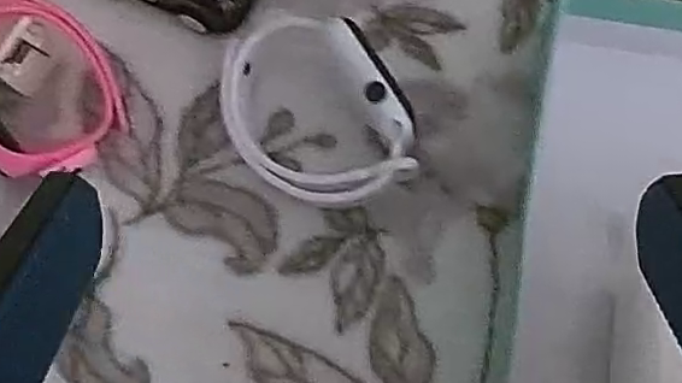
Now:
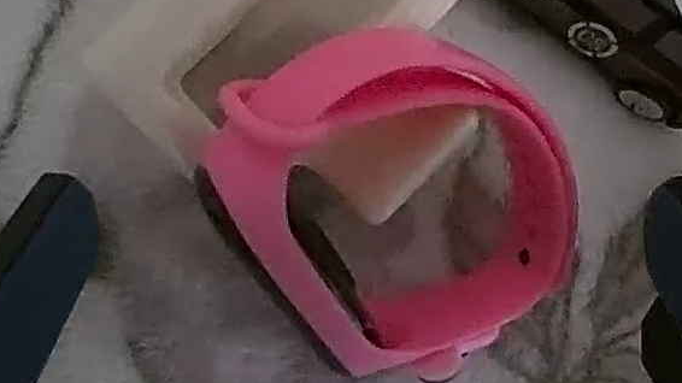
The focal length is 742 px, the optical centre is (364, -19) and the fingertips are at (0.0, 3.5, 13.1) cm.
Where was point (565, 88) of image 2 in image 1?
[149, 24]
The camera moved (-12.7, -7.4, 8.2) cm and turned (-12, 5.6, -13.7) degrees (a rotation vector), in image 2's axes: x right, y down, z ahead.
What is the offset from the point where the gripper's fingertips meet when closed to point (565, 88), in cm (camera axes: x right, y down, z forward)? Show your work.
In image 1: (149, 24)
Lens distortion: small
With the camera's turn undone = (149, 24) rotated by (12, -5.6, 13.7) degrees = (78, -196)
Parallax in x = 78 − 565 = -487 px
Pixels from centre = 78 − 364 = -286 px
Depth = (focal length × move right − pixels from centre × move ahead) ÷ parallax = (742 × (-12.7) − (-286) × 8.2) ÷ (-487) = (-9423.4 − (-2345.2)) ÷ (-487) = -7078.2 ÷ (-487) = 14.5 cm
Right of the camera ≈ 4.1 cm
Down from the camera ≈ 2.2 cm
From the fingertips = (right, down, depth) − fingertips = (4.1, 2.2, 14.5) − (0.0, 3.5, 13.1) = (4.1, -1.3, 1.4) cm
Would the fingertips close on that exact spot? no
